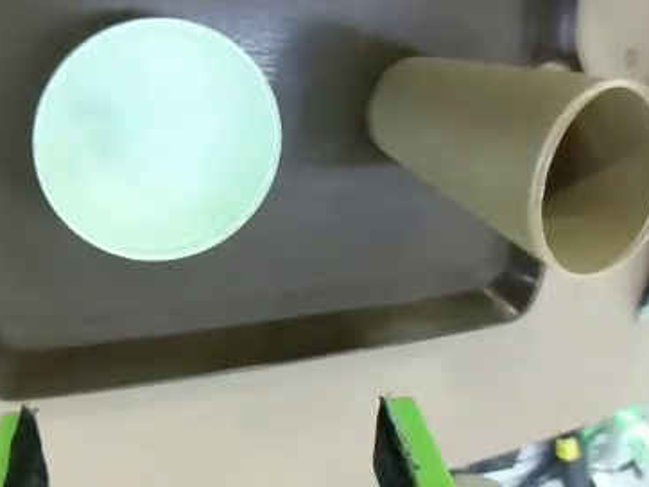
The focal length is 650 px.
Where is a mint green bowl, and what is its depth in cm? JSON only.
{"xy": [158, 120], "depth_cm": 32.2}
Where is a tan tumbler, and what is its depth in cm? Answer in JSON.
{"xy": [493, 131], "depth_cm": 25.9}
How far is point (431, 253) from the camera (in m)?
0.434
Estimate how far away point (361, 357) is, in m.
0.451
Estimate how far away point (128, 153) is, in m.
0.319
